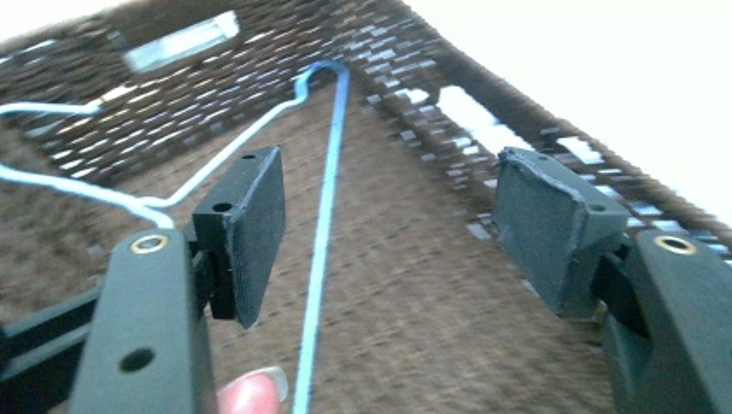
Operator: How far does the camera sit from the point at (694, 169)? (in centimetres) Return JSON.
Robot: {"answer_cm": 30.2}
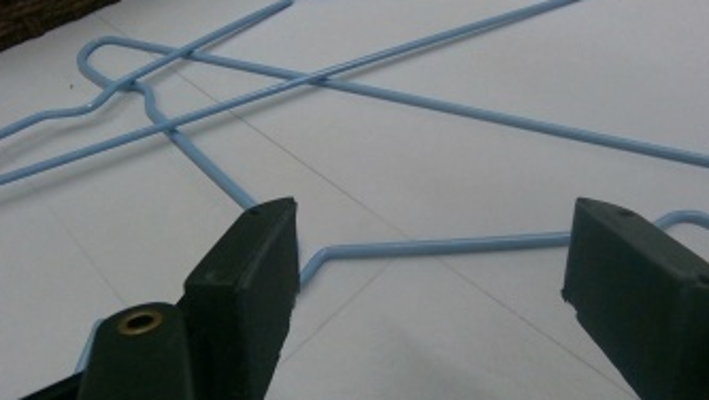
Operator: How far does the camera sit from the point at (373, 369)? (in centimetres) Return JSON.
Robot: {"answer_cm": 15.2}
